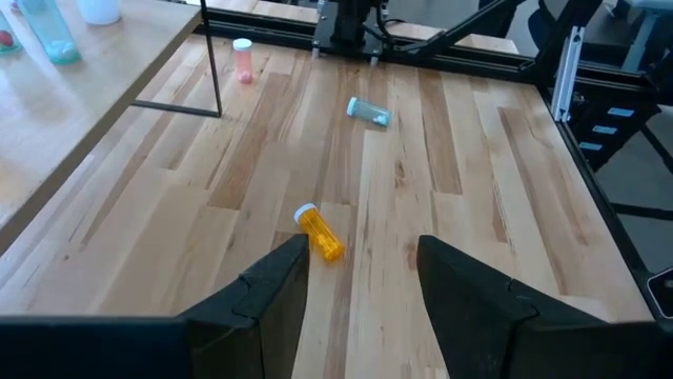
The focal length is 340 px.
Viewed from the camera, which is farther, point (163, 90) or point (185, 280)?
point (163, 90)

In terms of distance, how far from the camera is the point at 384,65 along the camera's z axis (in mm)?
609

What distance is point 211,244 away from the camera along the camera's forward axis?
13.59 inches

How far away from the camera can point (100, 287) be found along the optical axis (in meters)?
0.304

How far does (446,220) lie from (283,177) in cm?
20.0

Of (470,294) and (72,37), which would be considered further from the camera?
(72,37)

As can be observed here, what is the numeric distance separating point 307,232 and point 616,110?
0.640 meters

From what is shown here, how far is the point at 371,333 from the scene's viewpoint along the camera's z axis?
305mm

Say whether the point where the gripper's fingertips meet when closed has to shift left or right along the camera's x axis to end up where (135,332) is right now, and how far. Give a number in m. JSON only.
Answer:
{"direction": "left", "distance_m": 0.031}

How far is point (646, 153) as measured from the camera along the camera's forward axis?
1.946 metres

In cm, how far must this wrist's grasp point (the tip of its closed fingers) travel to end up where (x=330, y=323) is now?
22.1

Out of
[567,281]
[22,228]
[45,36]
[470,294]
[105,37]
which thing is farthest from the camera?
[567,281]

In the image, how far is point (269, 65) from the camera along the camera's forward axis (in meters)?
0.570

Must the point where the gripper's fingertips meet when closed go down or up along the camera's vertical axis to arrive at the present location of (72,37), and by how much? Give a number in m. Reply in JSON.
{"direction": "up", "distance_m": 0.146}

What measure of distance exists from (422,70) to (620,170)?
183.9 centimetres

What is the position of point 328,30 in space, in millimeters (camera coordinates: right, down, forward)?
(-19, -296, 621)

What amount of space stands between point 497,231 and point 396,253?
13.0cm

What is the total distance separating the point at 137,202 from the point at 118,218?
0.025 meters

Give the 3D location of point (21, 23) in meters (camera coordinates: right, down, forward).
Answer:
(-0.285, -0.152, 0.305)

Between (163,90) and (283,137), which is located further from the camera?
(163,90)

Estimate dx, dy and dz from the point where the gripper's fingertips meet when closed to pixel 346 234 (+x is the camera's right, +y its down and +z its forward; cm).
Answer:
(-0.2, 2.6, 26.1)

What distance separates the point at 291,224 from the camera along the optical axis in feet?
1.216

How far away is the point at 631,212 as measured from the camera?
1.634 metres

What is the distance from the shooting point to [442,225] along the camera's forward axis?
0.392 metres

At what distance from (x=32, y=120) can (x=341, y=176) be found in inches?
11.40

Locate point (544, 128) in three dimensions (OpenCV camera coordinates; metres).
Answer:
(0.326, -0.100, 0.537)

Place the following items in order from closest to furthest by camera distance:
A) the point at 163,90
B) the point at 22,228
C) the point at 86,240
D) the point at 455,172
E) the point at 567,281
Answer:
the point at 22,228
the point at 86,240
the point at 567,281
the point at 455,172
the point at 163,90
